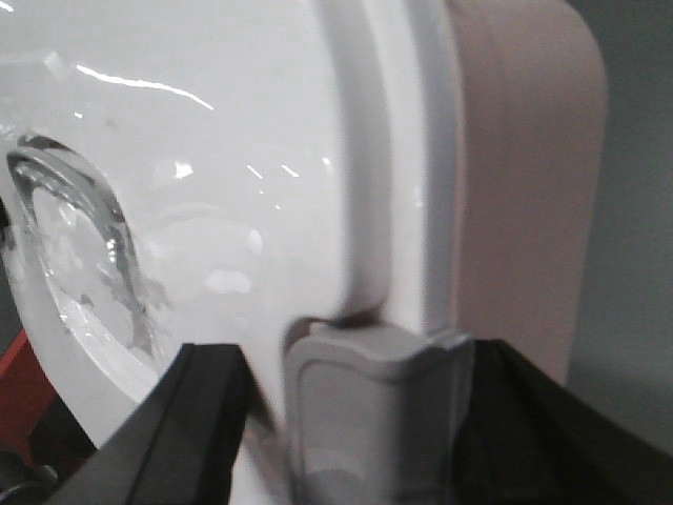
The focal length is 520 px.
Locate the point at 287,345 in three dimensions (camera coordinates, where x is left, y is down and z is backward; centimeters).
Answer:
(0.9, 2.1, -9.6)

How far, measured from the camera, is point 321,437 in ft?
0.297

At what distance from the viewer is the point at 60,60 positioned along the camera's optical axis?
13.1cm

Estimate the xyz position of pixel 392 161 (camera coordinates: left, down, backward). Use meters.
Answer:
(-0.009, -0.011, -0.080)

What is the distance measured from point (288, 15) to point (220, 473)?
70 millimetres

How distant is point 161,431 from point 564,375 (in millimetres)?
96

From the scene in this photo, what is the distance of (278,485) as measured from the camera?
0.388ft

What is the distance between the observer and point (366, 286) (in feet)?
0.277

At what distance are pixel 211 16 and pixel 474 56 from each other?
0.143 ft

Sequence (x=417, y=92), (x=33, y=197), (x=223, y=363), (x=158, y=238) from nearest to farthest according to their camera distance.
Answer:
(x=417, y=92)
(x=223, y=363)
(x=158, y=238)
(x=33, y=197)

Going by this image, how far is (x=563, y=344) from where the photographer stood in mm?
124

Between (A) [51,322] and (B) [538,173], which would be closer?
(B) [538,173]

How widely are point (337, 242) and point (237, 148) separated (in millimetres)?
27

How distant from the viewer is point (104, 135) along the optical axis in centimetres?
13.1

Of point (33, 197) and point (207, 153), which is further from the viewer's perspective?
point (33, 197)

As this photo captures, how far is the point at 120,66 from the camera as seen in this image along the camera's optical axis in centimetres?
11.2

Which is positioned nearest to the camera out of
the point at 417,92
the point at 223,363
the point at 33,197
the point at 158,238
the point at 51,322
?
the point at 417,92

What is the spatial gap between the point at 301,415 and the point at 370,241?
3.5 cm

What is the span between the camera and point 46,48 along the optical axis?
0.134m

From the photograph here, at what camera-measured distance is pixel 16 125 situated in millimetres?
176

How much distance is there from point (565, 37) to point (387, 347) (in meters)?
0.061

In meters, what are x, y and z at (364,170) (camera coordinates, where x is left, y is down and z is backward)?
(-0.004, -0.010, -0.079)

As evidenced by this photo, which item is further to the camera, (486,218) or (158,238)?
(158,238)
